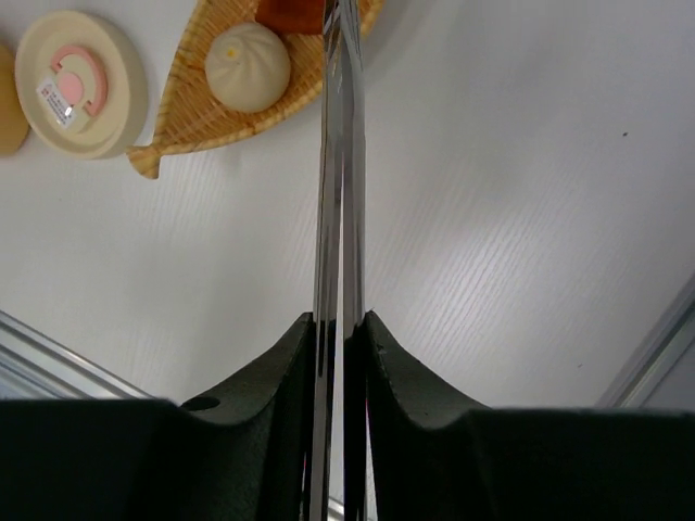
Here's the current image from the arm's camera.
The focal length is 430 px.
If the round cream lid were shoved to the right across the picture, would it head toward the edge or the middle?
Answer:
the middle
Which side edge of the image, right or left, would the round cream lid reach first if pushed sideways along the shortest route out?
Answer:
left
